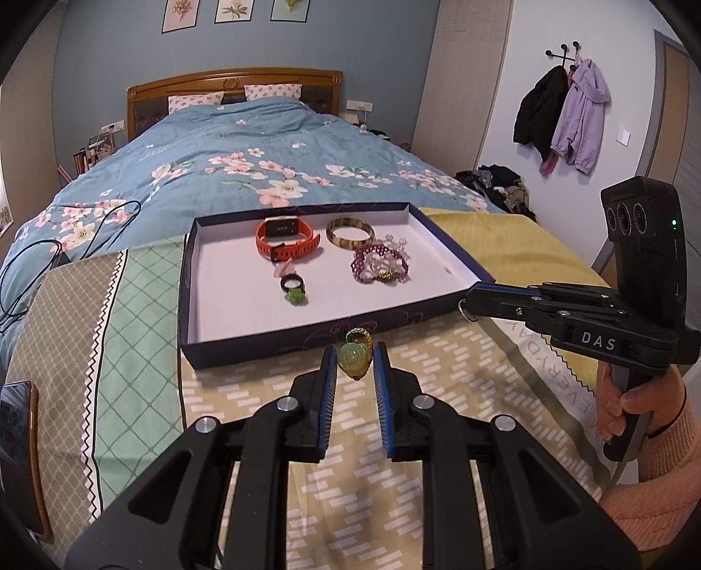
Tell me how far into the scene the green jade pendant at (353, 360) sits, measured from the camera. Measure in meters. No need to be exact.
It's 0.12 m away.
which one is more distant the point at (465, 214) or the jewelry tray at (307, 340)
Farther: the point at (465, 214)
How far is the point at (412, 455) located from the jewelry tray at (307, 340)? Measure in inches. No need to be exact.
I'd say 6 in.
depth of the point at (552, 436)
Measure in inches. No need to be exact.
Approximately 6 in.
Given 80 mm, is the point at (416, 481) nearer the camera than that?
no
